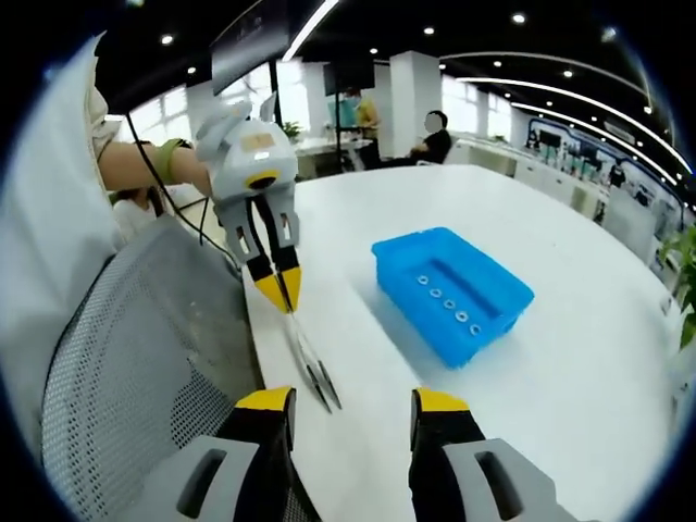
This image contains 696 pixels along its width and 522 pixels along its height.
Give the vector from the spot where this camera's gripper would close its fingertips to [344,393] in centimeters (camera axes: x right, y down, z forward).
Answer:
(-1.0, 4.1, 6.2)

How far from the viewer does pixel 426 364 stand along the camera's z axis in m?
0.204

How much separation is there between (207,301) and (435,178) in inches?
30.36

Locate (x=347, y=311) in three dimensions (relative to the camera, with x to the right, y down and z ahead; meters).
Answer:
(-0.004, 0.039, 0.265)

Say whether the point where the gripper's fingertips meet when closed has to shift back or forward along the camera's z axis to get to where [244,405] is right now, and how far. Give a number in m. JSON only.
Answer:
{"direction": "back", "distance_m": 0.047}

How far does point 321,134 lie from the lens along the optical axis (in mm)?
3569

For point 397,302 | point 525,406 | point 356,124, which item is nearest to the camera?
point 525,406

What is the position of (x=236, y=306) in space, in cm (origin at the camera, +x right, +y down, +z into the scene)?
(-15.4, 3.8, 28.1)

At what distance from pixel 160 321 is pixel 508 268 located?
1.551ft

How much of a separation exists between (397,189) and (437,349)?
0.516 m

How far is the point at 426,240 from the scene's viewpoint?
302 mm

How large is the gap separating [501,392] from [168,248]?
0.392 meters

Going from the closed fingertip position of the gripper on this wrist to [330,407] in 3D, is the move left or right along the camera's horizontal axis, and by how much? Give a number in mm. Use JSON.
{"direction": "left", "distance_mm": 22}

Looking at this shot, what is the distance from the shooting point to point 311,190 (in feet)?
2.116

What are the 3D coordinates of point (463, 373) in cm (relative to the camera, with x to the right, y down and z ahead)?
(10.9, 9.2, 19.0)

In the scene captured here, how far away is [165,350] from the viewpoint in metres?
0.159

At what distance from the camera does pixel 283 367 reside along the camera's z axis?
21.0 cm

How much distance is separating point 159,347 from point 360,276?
26.0 centimetres

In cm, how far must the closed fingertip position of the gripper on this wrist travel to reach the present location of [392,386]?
8.0

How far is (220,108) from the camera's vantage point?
0.374 ft

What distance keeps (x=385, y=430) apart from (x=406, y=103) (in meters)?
4.283

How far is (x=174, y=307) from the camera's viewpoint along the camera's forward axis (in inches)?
7.54

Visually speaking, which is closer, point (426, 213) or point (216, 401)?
point (216, 401)

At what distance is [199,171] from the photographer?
18.6 centimetres

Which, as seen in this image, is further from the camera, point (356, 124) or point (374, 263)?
point (356, 124)

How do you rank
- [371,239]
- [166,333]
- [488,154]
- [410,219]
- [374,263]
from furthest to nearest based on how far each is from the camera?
[488,154]
[410,219]
[371,239]
[374,263]
[166,333]

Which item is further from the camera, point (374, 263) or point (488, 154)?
point (488, 154)
